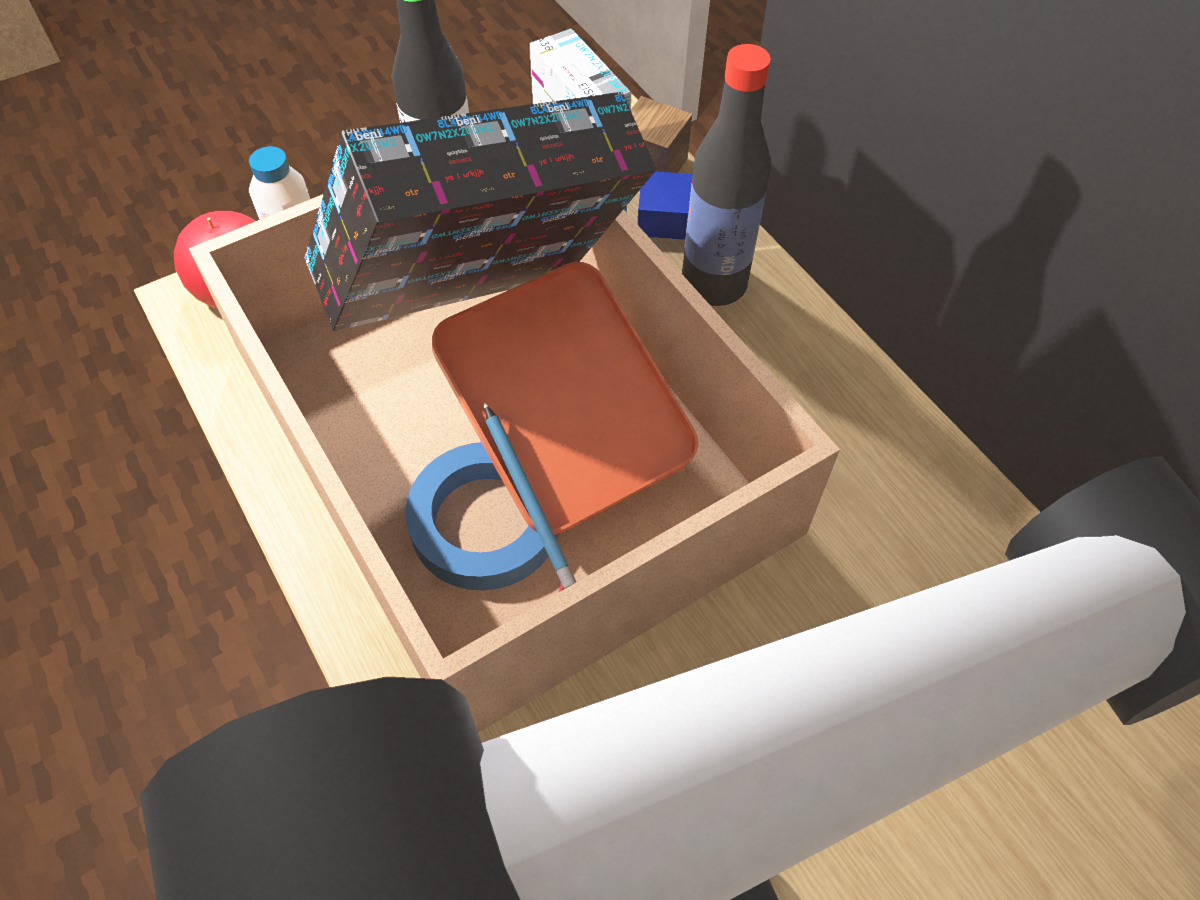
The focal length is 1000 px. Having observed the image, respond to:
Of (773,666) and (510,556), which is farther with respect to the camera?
(510,556)

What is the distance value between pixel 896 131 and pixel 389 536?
636 millimetres

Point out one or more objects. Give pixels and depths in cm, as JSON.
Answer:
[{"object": "box", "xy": [469, 203], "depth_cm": 59.0}, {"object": "bottle", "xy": [729, 184], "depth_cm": 76.5}]

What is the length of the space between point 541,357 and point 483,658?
254 mm

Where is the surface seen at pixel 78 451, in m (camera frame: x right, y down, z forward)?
(-0.977, 0.003, 1.872)

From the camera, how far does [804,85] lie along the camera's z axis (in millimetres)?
1080

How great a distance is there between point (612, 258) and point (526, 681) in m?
0.349

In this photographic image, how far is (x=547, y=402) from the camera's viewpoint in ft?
2.425

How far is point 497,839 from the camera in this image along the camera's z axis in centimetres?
30.0

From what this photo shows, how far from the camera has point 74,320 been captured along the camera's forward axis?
2041 millimetres

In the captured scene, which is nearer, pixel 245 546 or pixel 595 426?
pixel 595 426

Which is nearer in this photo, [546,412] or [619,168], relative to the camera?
[619,168]

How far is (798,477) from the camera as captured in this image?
655mm

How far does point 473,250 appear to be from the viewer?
66.1cm

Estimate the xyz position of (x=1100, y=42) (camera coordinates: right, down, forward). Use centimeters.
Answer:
(37.8, -30.8, 75.4)

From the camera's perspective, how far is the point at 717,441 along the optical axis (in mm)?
798

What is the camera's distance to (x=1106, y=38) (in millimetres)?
748

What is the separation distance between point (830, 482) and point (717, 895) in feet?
1.568
